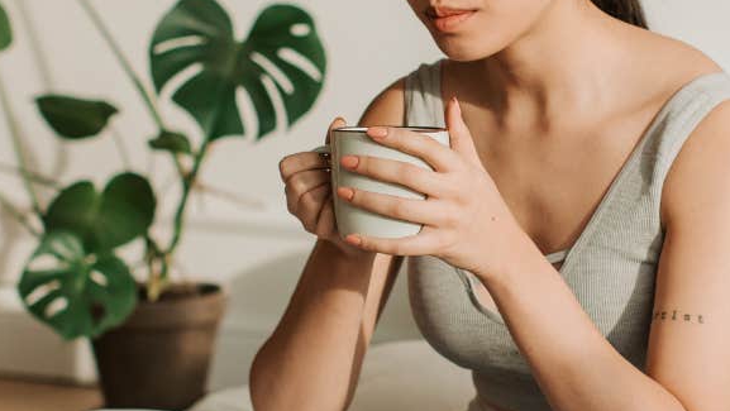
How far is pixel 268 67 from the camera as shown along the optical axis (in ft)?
10.4

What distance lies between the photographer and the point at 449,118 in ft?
3.48

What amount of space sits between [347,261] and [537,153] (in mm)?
193

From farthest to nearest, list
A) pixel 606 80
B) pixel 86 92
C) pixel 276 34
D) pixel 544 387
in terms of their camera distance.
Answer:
pixel 86 92 > pixel 276 34 > pixel 606 80 > pixel 544 387

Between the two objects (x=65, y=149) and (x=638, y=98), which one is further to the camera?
(x=65, y=149)

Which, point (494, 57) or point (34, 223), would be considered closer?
point (494, 57)

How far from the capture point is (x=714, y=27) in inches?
109

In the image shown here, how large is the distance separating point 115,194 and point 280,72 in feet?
1.24

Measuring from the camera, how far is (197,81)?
264cm

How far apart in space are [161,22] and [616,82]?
146 cm

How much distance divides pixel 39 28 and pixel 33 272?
883 millimetres

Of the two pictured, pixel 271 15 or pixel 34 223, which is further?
pixel 34 223

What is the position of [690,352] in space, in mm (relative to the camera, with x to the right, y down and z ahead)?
(246, 111, 1130)

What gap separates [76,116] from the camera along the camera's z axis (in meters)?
2.83

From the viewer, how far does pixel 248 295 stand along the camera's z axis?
3167mm

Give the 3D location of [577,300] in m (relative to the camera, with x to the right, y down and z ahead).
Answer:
(0.17, 0.08, 1.20)

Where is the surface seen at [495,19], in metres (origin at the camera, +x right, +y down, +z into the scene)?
(0.10, -0.15, 1.18)

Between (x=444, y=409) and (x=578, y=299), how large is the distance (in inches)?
25.4

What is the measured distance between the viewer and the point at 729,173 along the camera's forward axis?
1198mm

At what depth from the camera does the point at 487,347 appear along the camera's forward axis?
1.27 metres

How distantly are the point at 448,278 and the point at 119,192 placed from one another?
4.95 ft

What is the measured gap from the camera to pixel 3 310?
3352 millimetres

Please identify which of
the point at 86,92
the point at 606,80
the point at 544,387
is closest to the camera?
the point at 544,387
